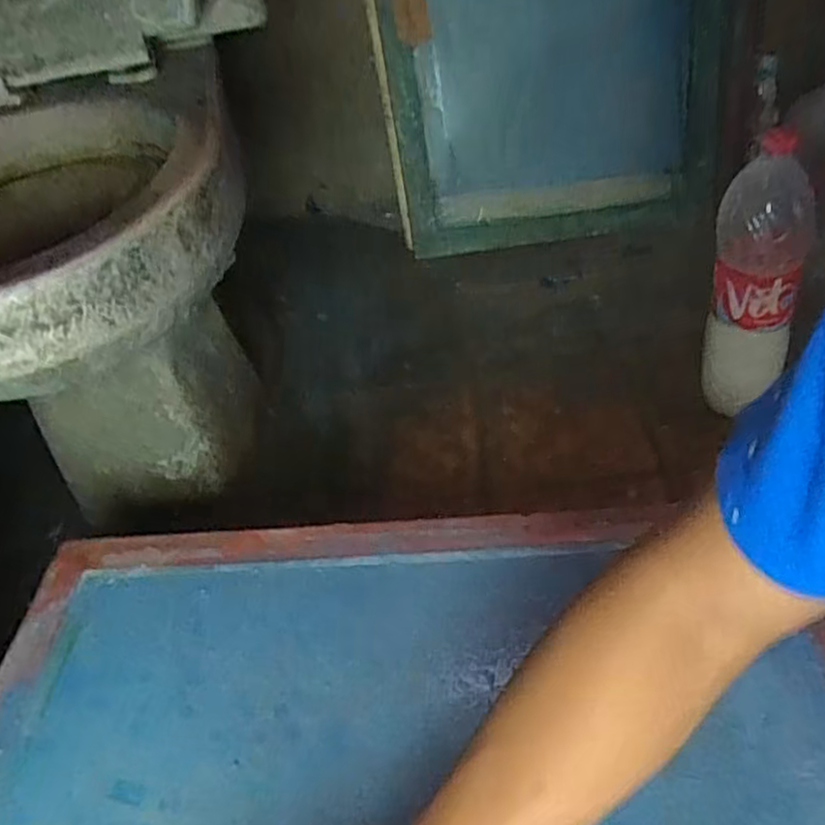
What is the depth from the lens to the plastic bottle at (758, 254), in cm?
75.4
